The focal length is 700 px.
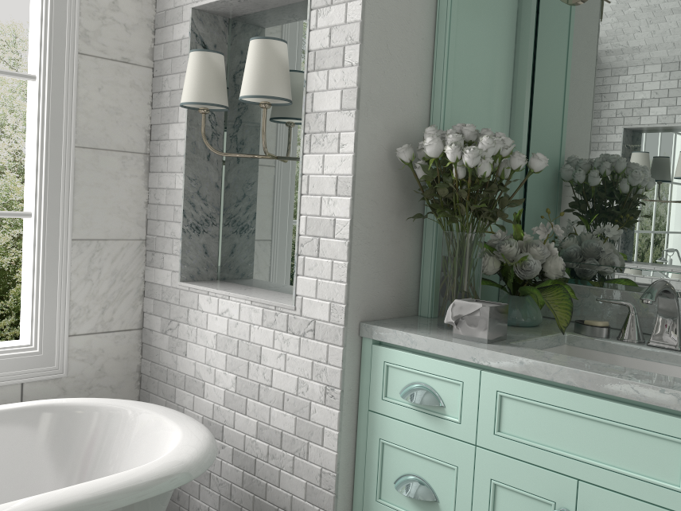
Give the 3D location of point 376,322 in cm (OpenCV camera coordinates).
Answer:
(12, 21, 226)

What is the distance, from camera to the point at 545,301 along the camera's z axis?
2211 mm

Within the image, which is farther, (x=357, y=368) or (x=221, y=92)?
(x=221, y=92)

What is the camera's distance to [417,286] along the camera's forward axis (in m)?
2.44

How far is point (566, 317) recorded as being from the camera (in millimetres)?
2186

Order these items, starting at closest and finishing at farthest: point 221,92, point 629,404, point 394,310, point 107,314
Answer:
1. point 629,404
2. point 394,310
3. point 221,92
4. point 107,314

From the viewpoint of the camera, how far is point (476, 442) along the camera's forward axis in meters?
1.95

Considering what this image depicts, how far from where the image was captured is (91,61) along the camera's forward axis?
2785 mm

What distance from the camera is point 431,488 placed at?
207 centimetres

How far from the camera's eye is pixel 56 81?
2.70 m

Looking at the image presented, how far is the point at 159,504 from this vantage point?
2046 mm

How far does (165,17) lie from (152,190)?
72cm

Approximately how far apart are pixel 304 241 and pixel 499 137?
0.70 m

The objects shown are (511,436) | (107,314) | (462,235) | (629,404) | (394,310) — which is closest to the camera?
(629,404)

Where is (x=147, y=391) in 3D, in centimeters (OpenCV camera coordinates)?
(-83, 58, 304)

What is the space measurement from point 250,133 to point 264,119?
42cm

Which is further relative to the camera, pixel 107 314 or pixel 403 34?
pixel 107 314

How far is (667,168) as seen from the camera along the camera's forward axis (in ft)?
7.45

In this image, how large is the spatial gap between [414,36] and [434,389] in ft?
3.75

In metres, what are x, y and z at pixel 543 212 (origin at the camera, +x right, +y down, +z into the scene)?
(0.75, -0.16, 2.58)

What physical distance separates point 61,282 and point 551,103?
6.54 feet

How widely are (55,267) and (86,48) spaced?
34.2 inches

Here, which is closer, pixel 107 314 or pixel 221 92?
pixel 221 92
